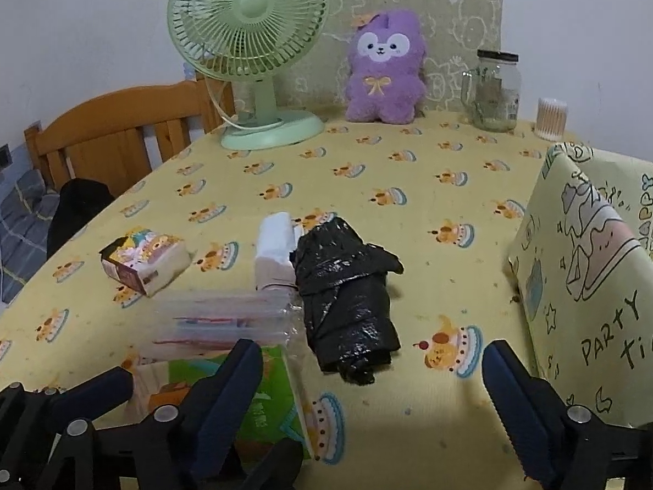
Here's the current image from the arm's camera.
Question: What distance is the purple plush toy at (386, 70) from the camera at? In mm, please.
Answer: Somewhere near 495 mm.

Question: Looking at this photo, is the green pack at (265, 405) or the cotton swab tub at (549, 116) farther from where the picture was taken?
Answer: The cotton swab tub is further away.

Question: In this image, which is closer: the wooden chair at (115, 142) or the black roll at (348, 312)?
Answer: The black roll is closest.

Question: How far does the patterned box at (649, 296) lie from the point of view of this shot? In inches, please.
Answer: Around 2.8 in.

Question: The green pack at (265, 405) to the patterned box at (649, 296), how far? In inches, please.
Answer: About 5.4 in.

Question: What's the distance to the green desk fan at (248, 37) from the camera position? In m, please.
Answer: About 0.332 m.

